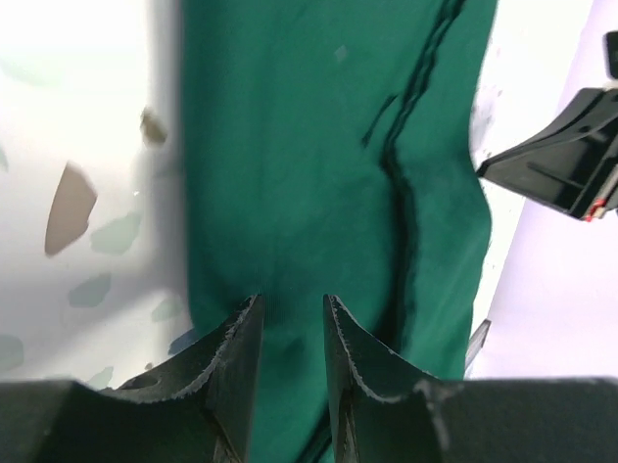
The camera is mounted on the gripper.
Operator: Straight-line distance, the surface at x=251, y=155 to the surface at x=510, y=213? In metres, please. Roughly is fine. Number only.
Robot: 0.64
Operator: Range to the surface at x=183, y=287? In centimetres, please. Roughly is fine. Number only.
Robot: 16
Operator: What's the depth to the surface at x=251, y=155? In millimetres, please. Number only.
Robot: 156
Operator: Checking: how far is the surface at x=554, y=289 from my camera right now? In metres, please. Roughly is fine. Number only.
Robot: 0.78
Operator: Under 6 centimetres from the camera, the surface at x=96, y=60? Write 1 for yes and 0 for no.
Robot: 0
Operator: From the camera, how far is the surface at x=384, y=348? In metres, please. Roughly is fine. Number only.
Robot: 0.09
